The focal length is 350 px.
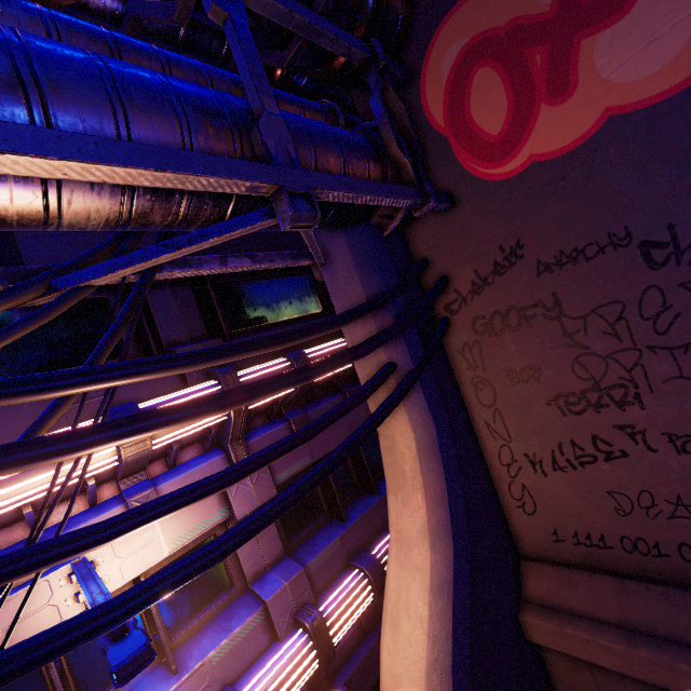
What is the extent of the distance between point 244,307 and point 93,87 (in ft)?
18.9

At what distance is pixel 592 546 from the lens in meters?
5.45

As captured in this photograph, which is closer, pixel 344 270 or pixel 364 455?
pixel 344 270

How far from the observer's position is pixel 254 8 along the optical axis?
3.69 meters

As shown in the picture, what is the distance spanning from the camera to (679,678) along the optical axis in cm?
443

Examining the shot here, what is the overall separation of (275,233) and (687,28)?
7.13 meters

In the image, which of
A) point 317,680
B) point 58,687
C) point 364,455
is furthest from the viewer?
point 364,455

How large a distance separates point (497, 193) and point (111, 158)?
4.92 m

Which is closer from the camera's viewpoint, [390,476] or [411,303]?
[390,476]

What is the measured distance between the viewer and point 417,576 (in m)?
4.79

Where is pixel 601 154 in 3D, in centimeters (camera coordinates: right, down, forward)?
(318, -236, 428)

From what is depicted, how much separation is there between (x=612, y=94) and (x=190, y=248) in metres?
5.13

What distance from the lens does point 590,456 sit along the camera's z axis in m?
5.17

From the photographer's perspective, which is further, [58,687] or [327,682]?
[327,682]

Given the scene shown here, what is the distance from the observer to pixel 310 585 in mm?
6664

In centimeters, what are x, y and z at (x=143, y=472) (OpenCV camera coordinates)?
(-336, 210, 573)

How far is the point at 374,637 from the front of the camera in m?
7.55

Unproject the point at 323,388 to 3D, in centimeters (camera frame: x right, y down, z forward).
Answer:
(-56, 108, 879)

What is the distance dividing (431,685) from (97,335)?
7.12 meters

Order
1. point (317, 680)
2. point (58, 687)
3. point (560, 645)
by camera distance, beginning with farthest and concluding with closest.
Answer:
1. point (317, 680)
2. point (560, 645)
3. point (58, 687)

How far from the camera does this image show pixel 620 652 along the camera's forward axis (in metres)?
4.85

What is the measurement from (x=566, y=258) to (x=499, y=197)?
132 centimetres

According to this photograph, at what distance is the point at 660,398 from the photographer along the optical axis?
4.46 m
